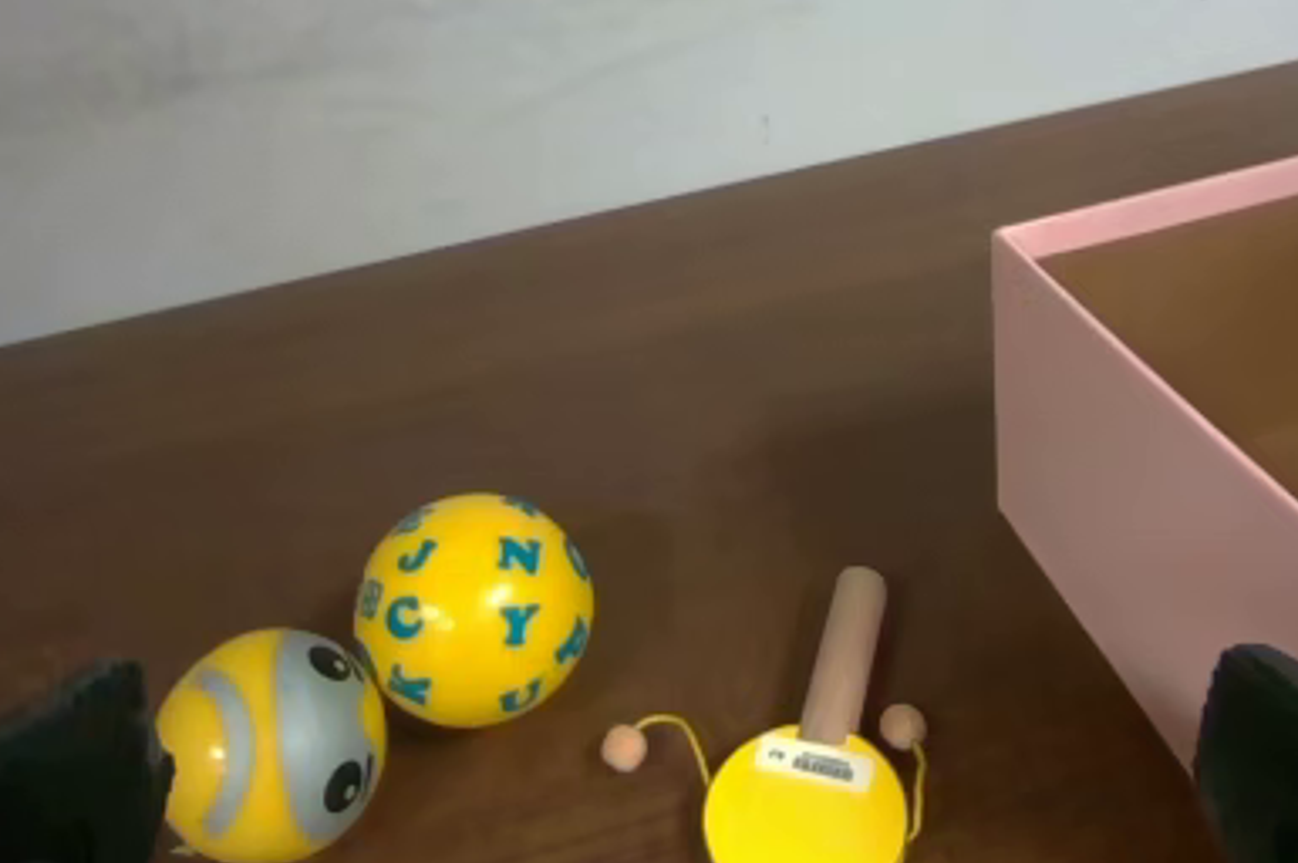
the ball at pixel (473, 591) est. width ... 6.0 centimetres
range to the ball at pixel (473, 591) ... 28.1 centimetres
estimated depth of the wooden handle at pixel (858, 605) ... 31.3 centimetres
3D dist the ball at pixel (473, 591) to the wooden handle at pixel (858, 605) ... 10.9 centimetres
